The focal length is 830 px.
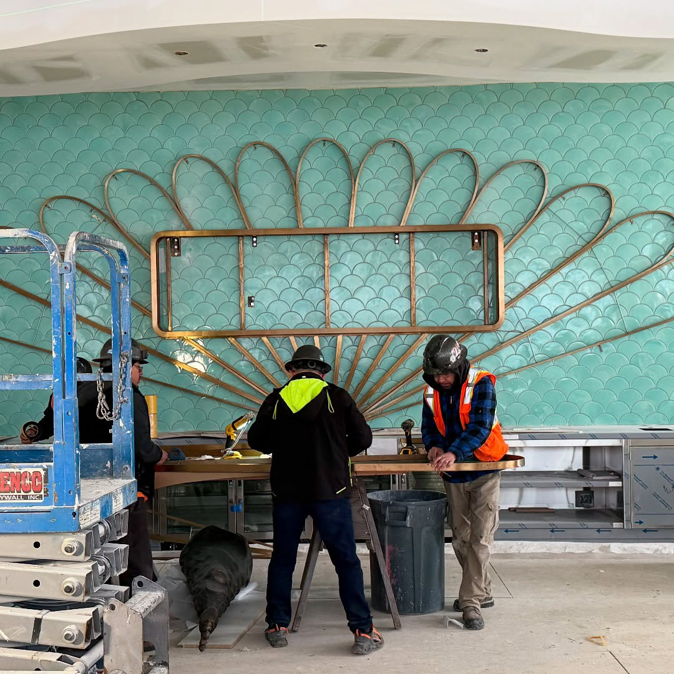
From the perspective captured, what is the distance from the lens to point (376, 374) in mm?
5949

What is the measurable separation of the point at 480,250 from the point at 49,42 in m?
3.11

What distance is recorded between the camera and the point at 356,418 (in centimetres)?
396

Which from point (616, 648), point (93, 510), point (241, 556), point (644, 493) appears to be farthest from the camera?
point (644, 493)

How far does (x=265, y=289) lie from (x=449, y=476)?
2197mm

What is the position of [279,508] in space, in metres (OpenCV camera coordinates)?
(-0.28, 0.82, 3.96)

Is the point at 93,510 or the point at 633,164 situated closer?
the point at 93,510

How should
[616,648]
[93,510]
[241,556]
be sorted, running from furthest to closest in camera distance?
[241,556], [616,648], [93,510]

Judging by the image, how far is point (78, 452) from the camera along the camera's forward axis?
8.34 feet

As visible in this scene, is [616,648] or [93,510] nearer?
[93,510]

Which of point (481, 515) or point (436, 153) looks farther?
point (436, 153)

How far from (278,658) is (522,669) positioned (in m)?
1.08

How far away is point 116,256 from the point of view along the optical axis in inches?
123

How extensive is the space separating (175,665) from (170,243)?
10.1 ft

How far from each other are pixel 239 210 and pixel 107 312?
3.95 ft

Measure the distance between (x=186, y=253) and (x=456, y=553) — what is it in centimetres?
286

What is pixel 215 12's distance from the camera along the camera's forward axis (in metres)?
4.77

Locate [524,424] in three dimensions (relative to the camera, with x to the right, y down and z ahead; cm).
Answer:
(134, 62, 592)

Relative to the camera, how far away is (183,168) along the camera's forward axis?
19.4 feet

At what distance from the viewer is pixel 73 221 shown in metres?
5.93

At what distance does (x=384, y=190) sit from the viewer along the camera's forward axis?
5906 millimetres

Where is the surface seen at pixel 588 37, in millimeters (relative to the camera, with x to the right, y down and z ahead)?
(1514, -1804, 4984)

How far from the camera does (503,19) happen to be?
15.8 ft
